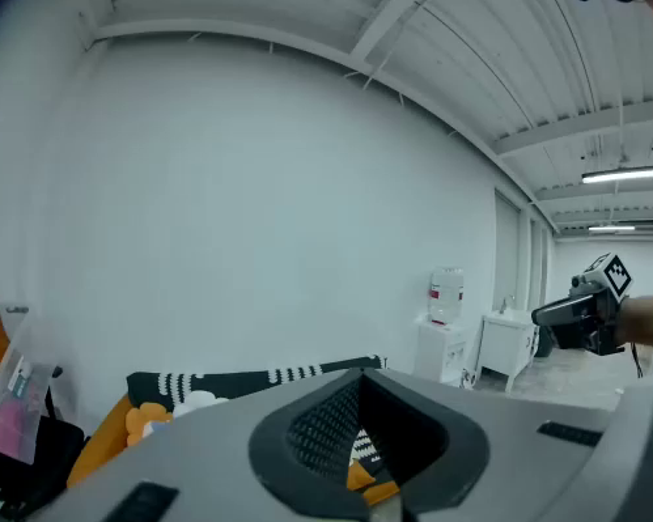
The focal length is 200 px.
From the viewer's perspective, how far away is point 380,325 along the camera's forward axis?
4.252 ft

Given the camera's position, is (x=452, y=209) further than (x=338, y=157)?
Yes

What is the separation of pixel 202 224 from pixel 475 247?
2306 millimetres

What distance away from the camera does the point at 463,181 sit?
168.6 centimetres

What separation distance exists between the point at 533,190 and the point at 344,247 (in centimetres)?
387.8

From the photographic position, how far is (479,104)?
1299 millimetres

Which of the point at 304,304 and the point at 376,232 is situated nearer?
the point at 304,304

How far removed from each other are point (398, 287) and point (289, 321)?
78.3 cm

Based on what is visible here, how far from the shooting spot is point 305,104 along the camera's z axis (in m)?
1.166

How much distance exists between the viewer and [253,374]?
99.8cm

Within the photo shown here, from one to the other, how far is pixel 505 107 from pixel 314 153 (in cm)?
201.7

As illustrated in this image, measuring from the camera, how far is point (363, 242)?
4.166 ft

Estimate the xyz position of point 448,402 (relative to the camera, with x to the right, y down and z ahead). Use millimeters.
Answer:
(44, 54, 56)

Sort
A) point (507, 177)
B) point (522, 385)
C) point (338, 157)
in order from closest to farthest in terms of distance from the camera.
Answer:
point (338, 157) → point (522, 385) → point (507, 177)

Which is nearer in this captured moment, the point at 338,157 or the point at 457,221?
the point at 338,157

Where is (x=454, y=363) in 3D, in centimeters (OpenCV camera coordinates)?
(95.2, 78.4, 120.2)

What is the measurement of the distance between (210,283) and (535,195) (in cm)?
470.5

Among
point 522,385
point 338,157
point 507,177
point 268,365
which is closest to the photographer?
point 268,365

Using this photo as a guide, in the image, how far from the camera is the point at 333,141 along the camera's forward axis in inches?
48.14

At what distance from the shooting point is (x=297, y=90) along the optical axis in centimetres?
114.8

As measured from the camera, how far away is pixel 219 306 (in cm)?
99.1

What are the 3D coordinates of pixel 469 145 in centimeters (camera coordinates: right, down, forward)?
(160.4, -138.8, 177.4)

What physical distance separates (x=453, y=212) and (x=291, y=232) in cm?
147.6
